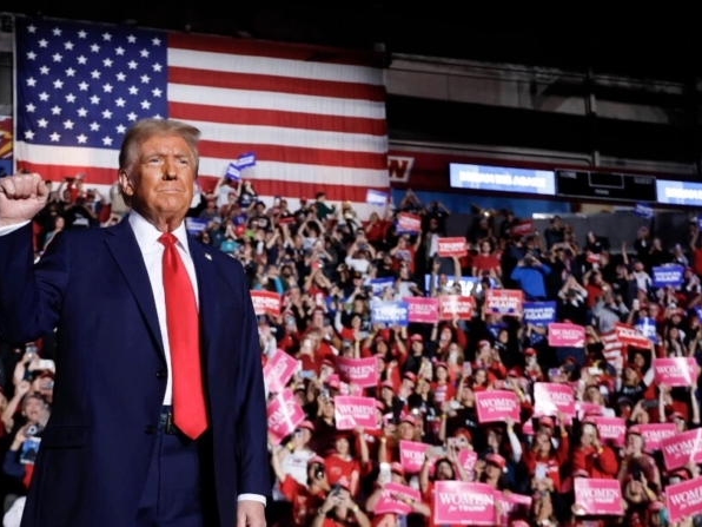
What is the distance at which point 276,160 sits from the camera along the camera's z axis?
51.8ft

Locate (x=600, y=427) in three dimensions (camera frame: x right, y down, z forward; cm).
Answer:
(196, 129, 903)

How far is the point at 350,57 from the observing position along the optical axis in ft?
54.5

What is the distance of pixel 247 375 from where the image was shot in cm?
230

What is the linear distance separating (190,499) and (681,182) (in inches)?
669

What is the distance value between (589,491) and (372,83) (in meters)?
9.72

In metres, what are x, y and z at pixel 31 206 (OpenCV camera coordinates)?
(-0.57, -0.10, 2.00)

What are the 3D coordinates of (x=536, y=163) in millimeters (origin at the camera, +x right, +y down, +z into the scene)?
(2957, -1597, 18247)

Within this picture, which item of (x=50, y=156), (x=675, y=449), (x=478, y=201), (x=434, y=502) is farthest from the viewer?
(x=478, y=201)

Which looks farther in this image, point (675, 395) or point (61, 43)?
point (61, 43)

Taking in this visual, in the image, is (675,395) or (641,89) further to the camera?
(641,89)

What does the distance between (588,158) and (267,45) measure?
664cm

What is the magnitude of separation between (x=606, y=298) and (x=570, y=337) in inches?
61.6

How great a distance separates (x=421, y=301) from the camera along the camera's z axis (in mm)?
10660

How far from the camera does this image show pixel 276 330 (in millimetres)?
9555

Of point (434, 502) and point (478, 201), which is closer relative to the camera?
point (434, 502)

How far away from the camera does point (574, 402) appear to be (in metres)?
9.45

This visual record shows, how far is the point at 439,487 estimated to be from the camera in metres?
7.46

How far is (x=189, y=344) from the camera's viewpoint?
214cm

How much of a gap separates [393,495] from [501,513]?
91cm

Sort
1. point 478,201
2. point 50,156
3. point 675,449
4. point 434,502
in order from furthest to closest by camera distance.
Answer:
point 478,201, point 50,156, point 675,449, point 434,502

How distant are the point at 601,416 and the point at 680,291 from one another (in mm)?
4726

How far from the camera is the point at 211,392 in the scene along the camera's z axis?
2.11 metres
